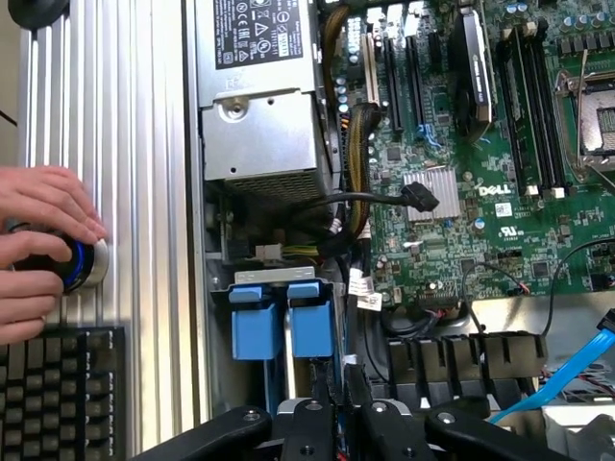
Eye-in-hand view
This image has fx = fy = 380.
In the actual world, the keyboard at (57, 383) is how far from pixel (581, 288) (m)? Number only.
0.470
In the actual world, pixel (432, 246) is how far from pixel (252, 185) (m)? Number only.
0.183
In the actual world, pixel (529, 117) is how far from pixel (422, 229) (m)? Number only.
0.123
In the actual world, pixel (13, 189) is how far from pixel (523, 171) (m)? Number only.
0.440
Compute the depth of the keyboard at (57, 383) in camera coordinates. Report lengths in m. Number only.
0.344
